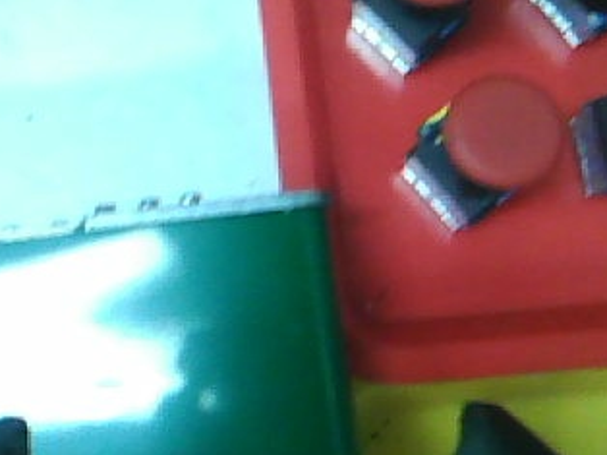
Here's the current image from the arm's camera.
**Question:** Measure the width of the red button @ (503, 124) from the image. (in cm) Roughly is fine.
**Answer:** 4

